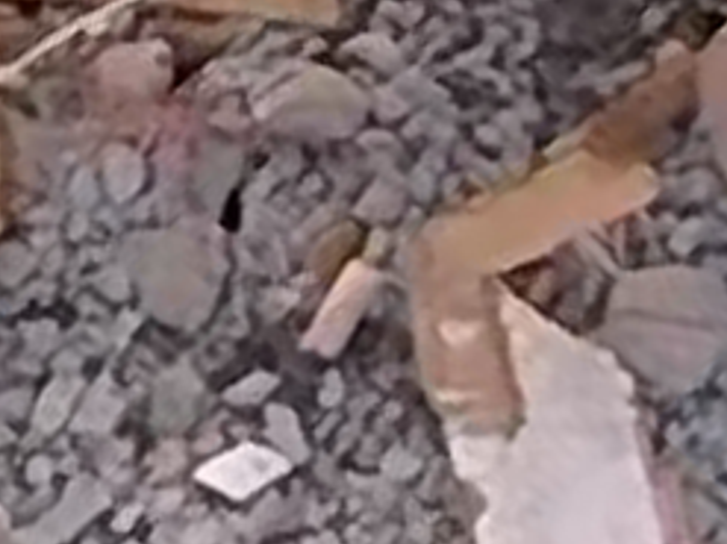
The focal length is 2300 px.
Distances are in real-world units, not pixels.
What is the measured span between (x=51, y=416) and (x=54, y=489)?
19 millimetres

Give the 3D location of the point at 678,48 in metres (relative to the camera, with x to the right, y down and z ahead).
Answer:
(0.075, -0.053, 0.554)

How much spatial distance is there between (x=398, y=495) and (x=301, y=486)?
2.1cm

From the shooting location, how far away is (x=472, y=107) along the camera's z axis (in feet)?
1.796

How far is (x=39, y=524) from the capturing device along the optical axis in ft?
1.660

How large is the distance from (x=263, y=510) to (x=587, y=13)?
154 mm

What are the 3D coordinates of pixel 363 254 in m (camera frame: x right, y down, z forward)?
(0.000, -0.004, 0.532)

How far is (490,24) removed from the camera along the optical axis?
1.853 feet

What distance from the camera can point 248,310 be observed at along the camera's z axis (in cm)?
52.8

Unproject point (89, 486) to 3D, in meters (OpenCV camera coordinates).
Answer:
(-0.061, 0.048, 0.510)

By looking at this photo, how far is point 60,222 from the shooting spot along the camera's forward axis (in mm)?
542

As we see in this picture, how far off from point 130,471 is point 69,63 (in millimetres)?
105

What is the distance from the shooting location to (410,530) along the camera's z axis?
498mm

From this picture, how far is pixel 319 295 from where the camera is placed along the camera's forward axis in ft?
1.734

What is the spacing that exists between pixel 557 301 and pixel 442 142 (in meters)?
0.050

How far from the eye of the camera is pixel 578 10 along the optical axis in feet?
1.869

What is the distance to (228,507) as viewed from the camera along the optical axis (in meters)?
0.502

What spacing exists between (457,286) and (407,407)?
0.095 feet
